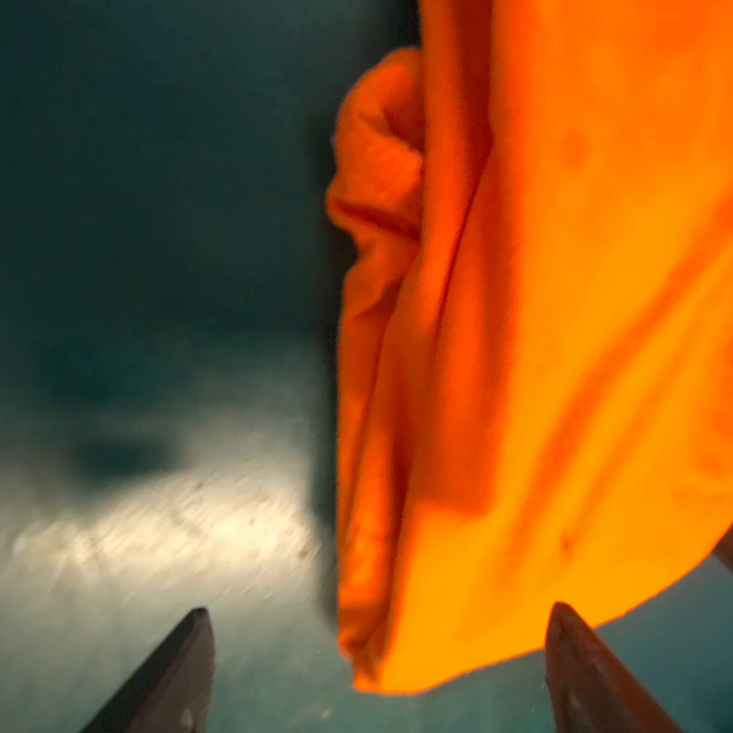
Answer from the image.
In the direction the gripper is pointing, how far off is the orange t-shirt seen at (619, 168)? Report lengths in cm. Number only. 6.3
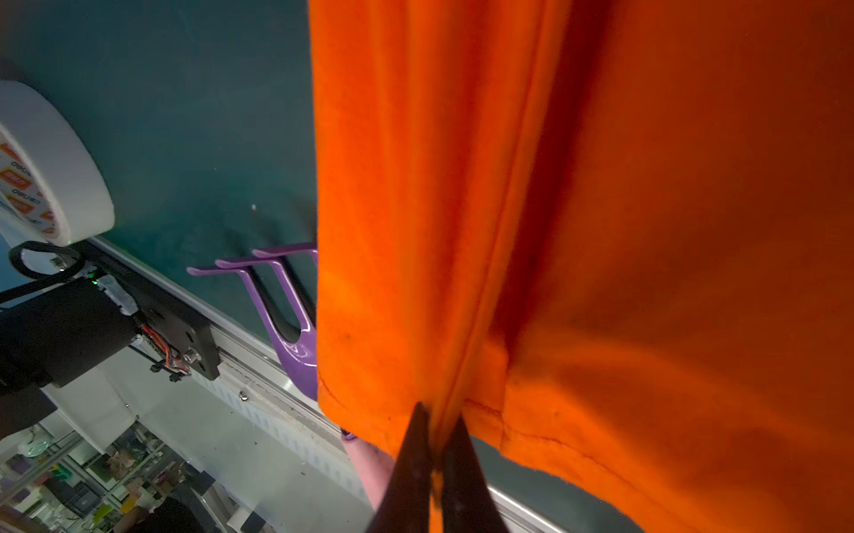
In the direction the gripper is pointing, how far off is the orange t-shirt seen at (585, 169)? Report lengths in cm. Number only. 0.7
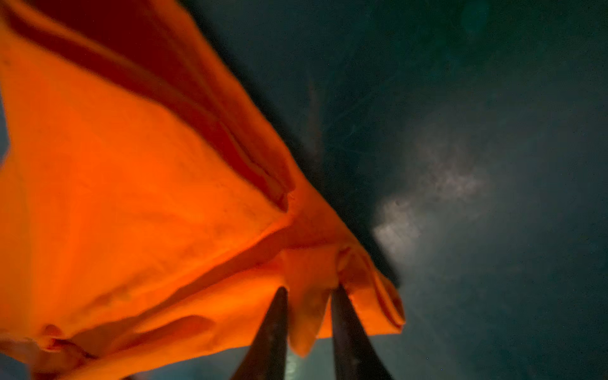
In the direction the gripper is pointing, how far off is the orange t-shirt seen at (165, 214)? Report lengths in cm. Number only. 2.6
